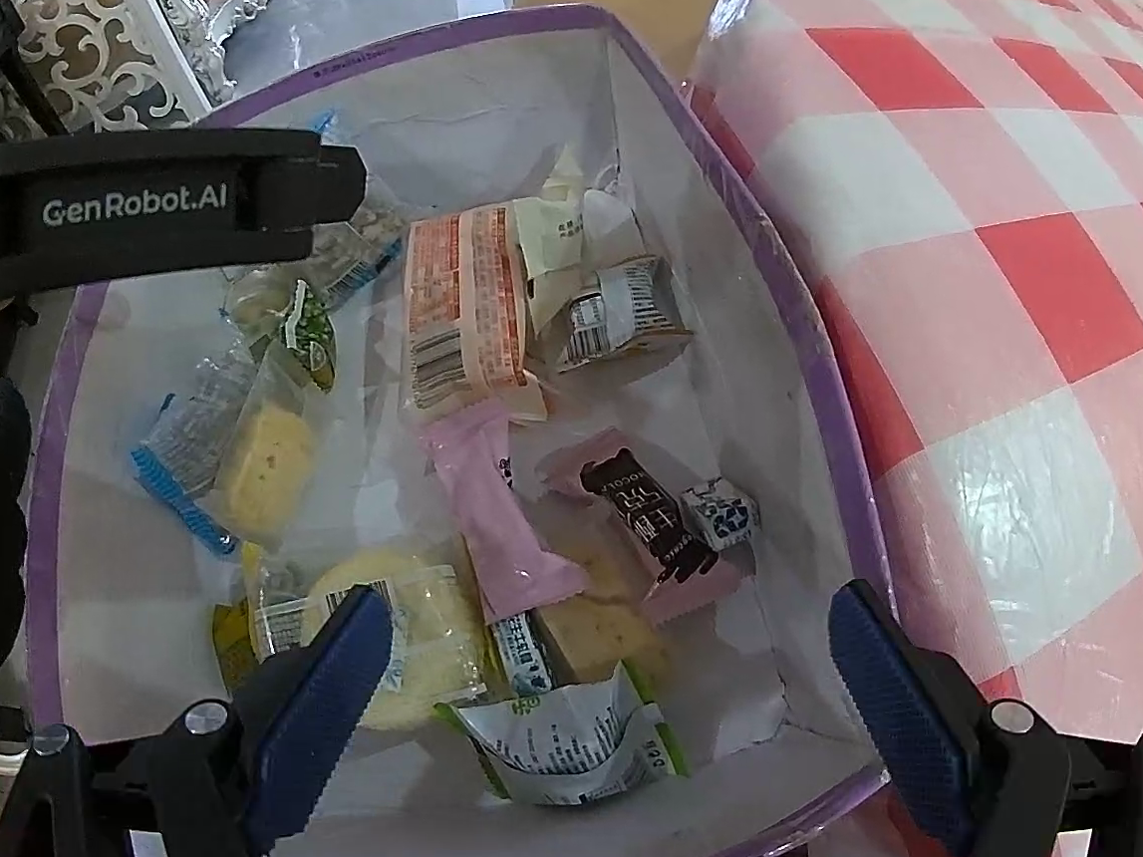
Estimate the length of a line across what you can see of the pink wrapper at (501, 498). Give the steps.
Physical size: about 7.9 cm
Endpoints: (470, 409), (540, 606)
Apparent size = sqrt((540 - 470)^2 + (606 - 409)^2) = 209 px
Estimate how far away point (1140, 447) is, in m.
0.13
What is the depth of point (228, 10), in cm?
129.1
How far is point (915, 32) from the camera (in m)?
0.21
